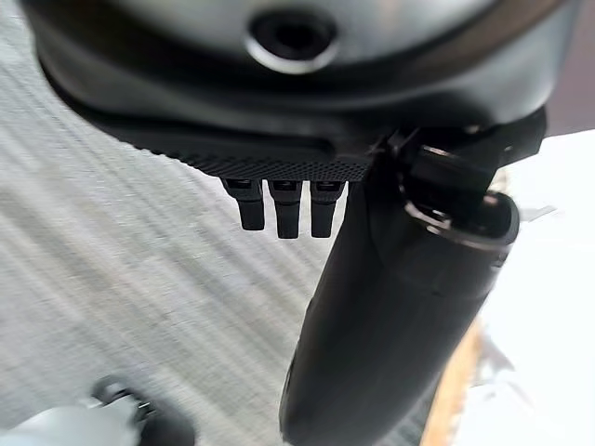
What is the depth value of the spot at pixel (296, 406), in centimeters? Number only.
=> 7.4
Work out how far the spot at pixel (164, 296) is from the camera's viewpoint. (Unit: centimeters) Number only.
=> 56.7
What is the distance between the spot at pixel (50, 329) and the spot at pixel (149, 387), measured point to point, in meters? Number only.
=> 0.202
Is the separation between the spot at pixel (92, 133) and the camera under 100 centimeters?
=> yep
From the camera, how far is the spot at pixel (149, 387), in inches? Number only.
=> 20.6
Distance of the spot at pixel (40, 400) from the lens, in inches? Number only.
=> 18.3
